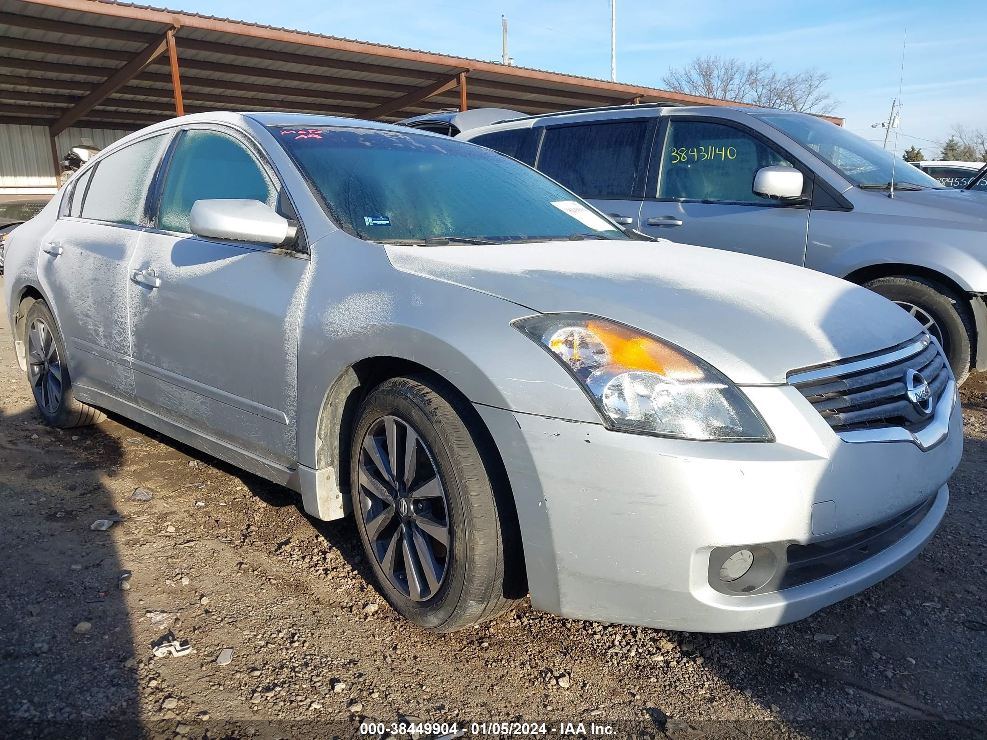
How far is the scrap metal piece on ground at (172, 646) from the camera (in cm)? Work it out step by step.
Endpoints: (152, 650), (192, 648)
True size ≈ 11.6 cm
Size in the image = √((192 − 152)² + (650 − 648)²) = 40 px
Focal length ≈ 760 px
Depth = focal length × true size / size in the image = 760 × 11.6 / 40 = 220.4 cm
